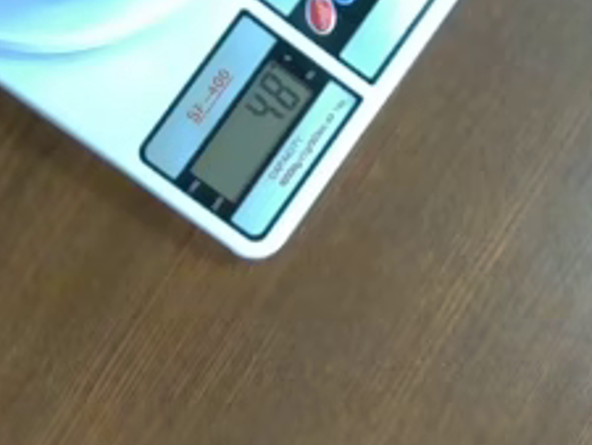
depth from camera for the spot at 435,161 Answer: 33.9 cm
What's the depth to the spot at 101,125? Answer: 31.0 cm
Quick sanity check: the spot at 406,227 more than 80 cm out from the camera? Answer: no
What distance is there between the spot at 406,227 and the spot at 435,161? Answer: 2.8 cm
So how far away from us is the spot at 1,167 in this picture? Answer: 33.0 cm
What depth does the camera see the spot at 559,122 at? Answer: 34.5 cm
